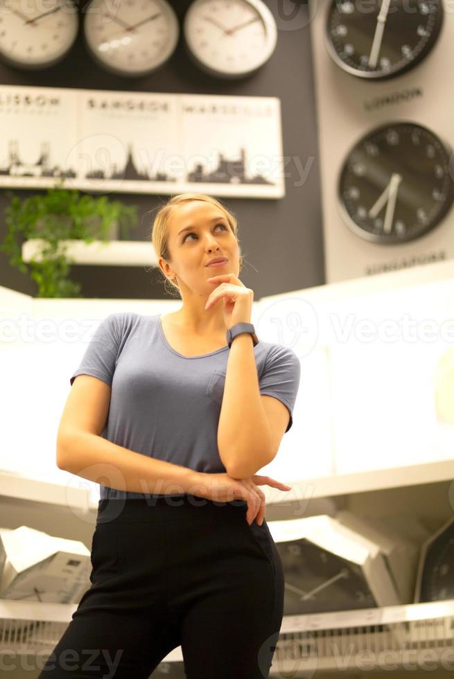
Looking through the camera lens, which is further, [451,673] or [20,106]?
[20,106]

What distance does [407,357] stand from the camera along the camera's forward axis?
2119 millimetres

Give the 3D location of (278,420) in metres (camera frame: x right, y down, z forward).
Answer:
(0.07, 0.12, 1.13)

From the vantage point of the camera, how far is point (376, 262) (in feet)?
9.34

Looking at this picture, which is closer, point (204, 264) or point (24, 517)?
point (204, 264)

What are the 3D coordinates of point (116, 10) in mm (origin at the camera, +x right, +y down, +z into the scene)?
(-418, -1246, 2990)

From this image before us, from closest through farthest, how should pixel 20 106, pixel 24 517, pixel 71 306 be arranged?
pixel 24 517 < pixel 71 306 < pixel 20 106

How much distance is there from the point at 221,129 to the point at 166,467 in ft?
7.15

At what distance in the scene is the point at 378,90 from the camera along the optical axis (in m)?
2.96

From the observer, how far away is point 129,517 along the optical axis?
1.04m

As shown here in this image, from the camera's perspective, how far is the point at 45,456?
2.03 metres

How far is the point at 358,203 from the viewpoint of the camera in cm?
289

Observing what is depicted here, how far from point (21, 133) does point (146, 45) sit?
0.59 metres

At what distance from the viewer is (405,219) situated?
2.78 metres

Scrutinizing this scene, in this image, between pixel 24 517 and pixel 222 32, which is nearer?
pixel 24 517

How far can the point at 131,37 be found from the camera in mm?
2973

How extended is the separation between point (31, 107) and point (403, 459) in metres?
1.84

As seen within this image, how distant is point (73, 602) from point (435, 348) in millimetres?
1105

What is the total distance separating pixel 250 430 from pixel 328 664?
3.26ft

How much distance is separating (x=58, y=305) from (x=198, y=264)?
1042 mm

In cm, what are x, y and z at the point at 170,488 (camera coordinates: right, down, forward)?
(-7, 19, 102)

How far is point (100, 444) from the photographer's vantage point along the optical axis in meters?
1.06

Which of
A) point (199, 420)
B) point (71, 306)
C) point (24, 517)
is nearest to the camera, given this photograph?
point (199, 420)
